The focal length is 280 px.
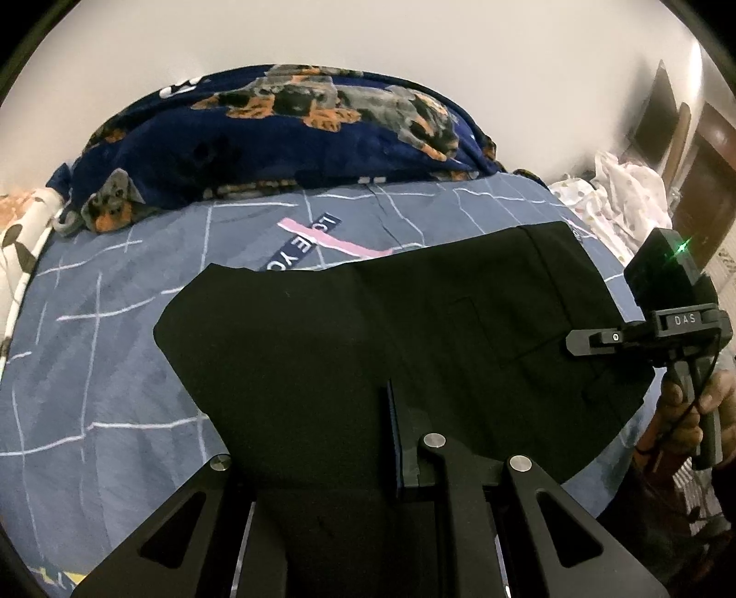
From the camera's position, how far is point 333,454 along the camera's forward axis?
0.330ft

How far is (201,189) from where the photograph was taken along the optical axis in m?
0.297

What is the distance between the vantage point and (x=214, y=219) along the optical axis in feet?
0.939

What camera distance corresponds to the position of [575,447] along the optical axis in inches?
4.74

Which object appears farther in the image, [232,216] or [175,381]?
[232,216]

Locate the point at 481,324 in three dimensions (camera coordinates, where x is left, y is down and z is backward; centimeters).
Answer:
(-7.0, 0.8, -16.5)

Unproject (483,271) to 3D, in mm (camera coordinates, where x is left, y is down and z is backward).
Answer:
(-77, -27, -179)

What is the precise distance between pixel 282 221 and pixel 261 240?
0.129 ft

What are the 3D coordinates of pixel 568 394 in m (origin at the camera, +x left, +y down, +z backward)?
(-0.123, 0.051, -0.138)

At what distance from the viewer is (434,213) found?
0.384 metres

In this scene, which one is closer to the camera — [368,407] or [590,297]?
[368,407]

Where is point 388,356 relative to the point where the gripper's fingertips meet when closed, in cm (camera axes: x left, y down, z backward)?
(-1.1, -1.2, -1.5)

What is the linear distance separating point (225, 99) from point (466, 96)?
1.766ft

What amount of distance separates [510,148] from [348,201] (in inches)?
26.27

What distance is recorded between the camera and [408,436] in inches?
3.41

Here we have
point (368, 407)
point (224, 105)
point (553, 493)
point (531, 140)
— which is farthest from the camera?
point (531, 140)

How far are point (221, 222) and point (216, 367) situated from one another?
0.237 metres

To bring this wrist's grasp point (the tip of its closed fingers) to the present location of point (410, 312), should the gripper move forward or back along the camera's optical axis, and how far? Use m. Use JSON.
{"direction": "forward", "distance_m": 0.038}

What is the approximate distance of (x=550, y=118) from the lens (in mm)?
625

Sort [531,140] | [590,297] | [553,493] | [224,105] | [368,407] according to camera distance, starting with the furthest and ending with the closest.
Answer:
[531,140]
[224,105]
[590,297]
[368,407]
[553,493]

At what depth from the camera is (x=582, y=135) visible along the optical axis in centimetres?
72.1

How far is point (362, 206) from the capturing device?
35.8 centimetres

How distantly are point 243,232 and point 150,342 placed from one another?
156mm

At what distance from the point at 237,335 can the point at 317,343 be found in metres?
0.040

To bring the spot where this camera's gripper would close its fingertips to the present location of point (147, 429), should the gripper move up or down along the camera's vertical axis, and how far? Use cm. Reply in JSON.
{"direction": "down", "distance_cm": 5.0}

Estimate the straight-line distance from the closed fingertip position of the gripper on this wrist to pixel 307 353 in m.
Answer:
0.032

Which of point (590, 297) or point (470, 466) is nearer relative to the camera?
point (470, 466)
